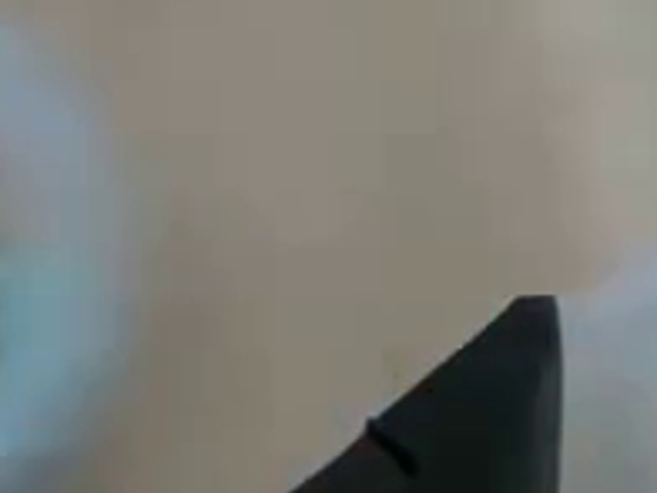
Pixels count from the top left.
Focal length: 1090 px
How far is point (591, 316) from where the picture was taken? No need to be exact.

approx. 0.21 m

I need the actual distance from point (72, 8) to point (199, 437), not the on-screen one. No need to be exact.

approx. 0.12 m

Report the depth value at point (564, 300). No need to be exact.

approx. 0.22 m

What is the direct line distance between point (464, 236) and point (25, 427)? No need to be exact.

approx. 0.09 m

